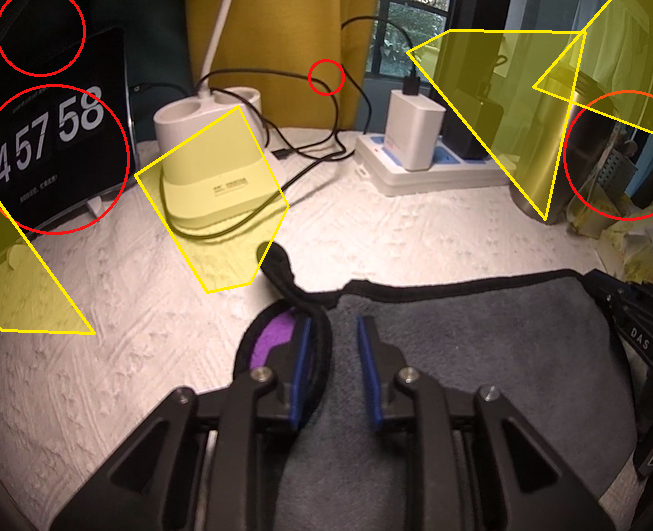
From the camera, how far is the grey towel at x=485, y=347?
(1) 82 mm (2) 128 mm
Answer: 2
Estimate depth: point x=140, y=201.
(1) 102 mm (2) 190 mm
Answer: 2
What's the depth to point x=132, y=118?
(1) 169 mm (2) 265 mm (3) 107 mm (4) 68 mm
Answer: 1
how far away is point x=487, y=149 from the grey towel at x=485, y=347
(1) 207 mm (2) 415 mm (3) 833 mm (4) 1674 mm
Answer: 1
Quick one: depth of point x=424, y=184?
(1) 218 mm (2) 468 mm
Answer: 1
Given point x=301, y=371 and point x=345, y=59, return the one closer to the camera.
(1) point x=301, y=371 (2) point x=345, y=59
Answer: 1
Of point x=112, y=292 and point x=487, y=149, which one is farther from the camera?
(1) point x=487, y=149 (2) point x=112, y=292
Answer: 1
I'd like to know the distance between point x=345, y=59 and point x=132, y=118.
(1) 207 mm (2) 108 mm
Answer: 1
